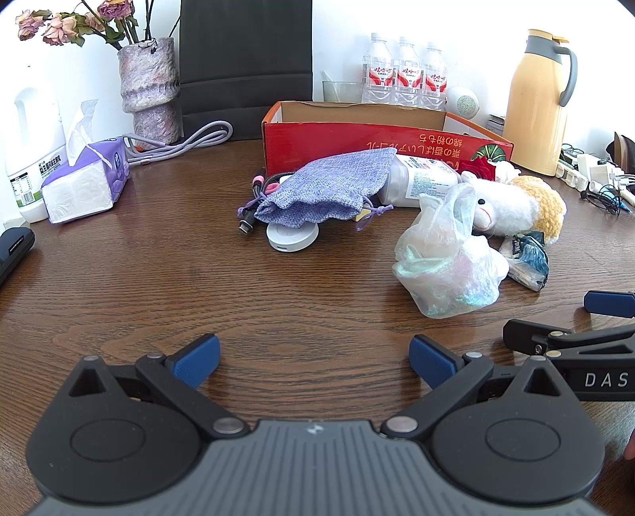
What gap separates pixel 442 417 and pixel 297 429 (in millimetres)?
36

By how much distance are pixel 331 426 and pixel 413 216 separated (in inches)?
9.77

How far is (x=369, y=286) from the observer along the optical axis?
0.20 m

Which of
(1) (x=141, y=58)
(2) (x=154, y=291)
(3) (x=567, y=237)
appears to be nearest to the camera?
(2) (x=154, y=291)

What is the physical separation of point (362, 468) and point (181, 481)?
1.32 inches

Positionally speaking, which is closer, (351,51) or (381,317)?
(381,317)

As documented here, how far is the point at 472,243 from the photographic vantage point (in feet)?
0.46

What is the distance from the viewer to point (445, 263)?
14.6cm

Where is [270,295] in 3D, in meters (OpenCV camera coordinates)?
(-0.029, 0.019, 0.189)

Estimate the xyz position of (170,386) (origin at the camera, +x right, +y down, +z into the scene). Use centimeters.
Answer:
(-4.2, 3.5, 7.3)

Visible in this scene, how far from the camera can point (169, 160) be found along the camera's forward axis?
0.43 meters

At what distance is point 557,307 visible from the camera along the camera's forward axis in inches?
6.87

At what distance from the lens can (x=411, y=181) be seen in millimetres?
261

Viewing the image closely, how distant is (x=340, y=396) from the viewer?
13.4cm

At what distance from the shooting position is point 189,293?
19.0cm

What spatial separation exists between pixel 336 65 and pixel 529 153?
44.1cm

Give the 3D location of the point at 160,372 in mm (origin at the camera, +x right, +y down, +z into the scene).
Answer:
(-49, 34, 80)

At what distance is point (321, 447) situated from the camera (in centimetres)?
5.2

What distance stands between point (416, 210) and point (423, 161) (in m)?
0.06

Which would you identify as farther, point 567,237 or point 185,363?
point 567,237

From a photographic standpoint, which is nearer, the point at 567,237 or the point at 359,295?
the point at 359,295

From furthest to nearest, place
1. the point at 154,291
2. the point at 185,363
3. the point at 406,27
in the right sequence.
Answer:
the point at 406,27 > the point at 154,291 > the point at 185,363

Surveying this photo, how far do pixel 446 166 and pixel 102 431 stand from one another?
13.33 inches
